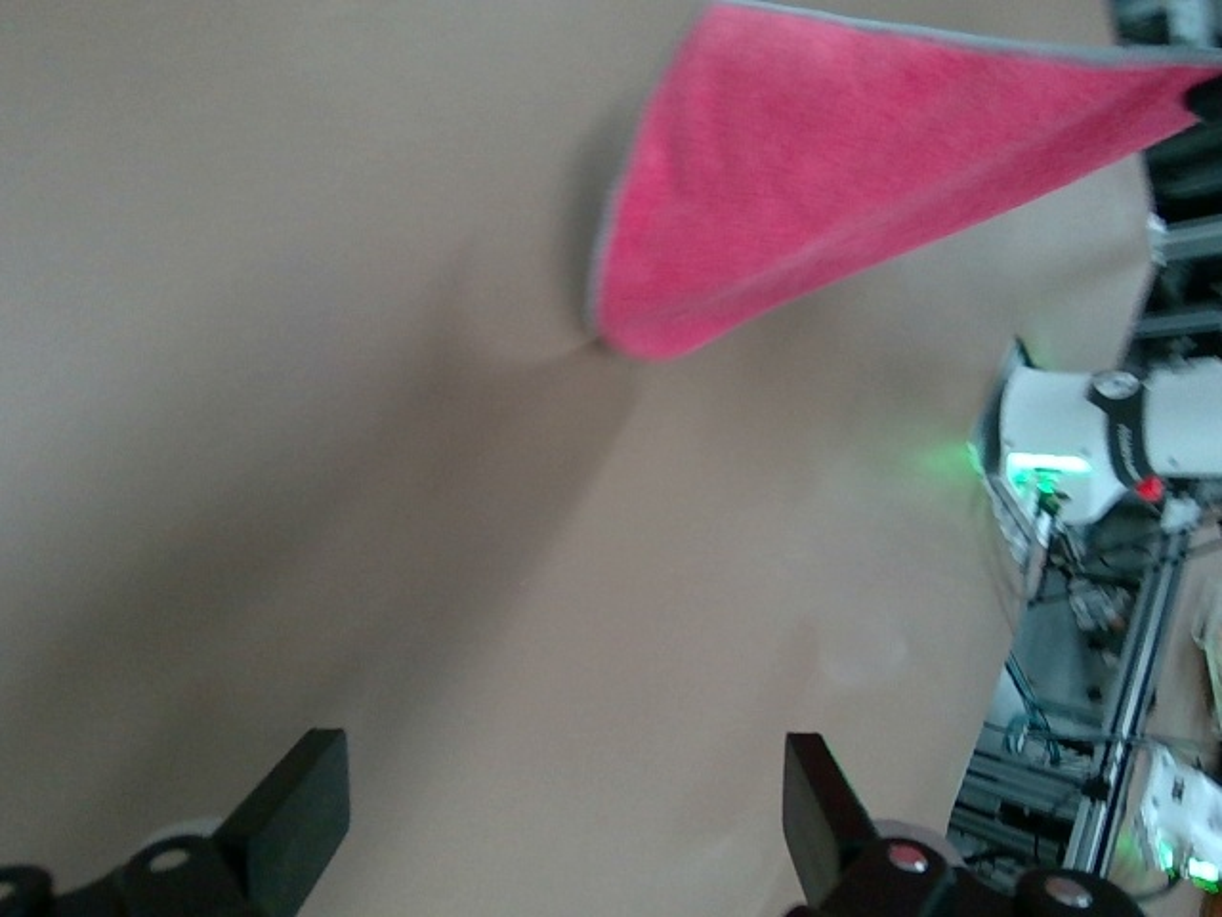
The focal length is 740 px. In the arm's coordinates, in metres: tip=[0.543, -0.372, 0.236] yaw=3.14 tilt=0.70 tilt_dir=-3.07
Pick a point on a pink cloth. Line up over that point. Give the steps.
Pink cloth: at (923, 142)
Going straight down, the gripper lands at: (269, 586)
Gap right in the image ≈ 0.264 m
Gap up in the image ≈ 0.212 m
Image right, in the arm's axes = (cos(yaw), sin(yaw)) = (cos(3.14), sin(3.14)) = (-1.000, 0.002)
Image up, in the arm's axes = (-sin(yaw), cos(yaw)) = (-0.002, -1.000)
Move = gap right × image right + gap up × image up = 0.264 × (-1.000, 0.002) + 0.212 × (-0.002, -1.000) = (-0.264, -0.211) m
Goal = tip + move = (0.543, -0.372) + (-0.264, -0.211) = (0.279, -0.583) m
Length of the move = √((-0.264)² + (-0.211)²) = 0.338 m
Lined up before moving (within 0.02 m)? 0.338 ≥ 0.02, so no
